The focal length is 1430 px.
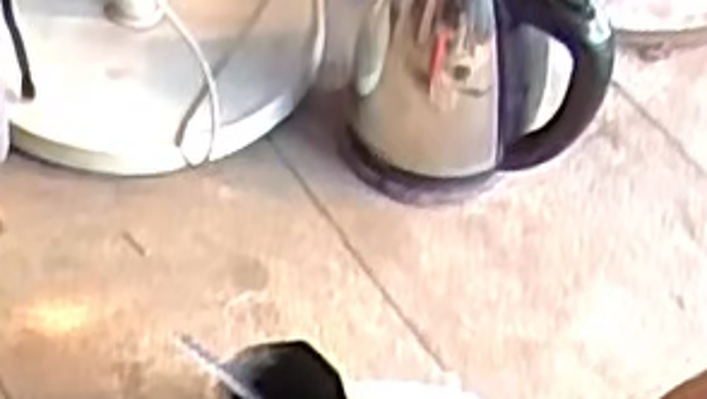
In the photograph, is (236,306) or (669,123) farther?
(669,123)

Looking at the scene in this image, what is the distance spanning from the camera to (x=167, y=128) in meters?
1.167

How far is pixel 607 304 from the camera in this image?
113.5 centimetres

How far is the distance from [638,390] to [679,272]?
0.111m

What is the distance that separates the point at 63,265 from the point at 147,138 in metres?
0.127

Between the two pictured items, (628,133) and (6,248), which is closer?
(6,248)

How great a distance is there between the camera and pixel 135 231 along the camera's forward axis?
1.142 meters

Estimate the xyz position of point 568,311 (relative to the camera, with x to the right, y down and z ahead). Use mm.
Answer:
(166, 87, 1127)

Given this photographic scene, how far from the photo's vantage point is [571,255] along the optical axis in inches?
45.65

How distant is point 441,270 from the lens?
114.1cm

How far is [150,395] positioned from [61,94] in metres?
0.268

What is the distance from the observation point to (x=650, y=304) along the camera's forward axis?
1145 millimetres

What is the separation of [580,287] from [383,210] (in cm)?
16.7

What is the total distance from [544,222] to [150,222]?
321mm

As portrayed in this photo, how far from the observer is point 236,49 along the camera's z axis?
3.886 ft

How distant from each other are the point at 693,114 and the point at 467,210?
8.86 inches

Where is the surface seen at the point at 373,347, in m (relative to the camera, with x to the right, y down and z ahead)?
(0.015, 0.112, 1.084)

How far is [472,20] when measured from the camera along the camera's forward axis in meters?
1.116

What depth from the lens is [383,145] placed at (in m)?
1.163

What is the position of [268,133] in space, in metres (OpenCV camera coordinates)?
(-0.071, -0.055, 1.186)

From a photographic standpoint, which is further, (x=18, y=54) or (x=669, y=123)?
(x=669, y=123)
